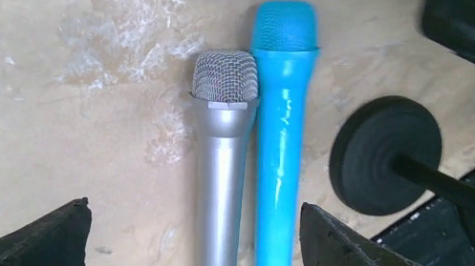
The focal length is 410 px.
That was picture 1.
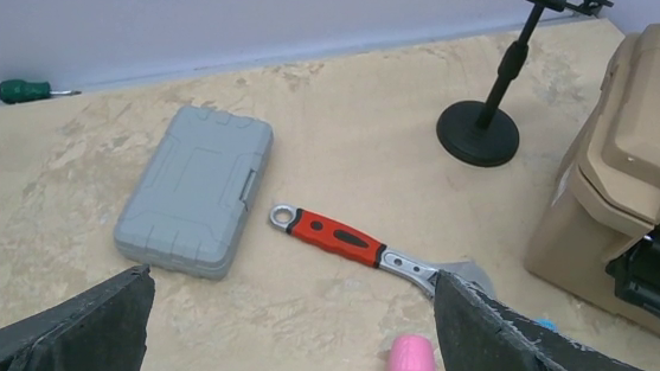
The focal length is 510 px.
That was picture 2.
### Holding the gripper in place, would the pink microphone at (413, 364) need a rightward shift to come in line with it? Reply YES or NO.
NO

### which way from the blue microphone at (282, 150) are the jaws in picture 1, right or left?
left

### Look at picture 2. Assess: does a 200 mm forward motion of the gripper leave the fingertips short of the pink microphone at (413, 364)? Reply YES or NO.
NO

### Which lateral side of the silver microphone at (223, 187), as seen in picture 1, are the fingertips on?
left

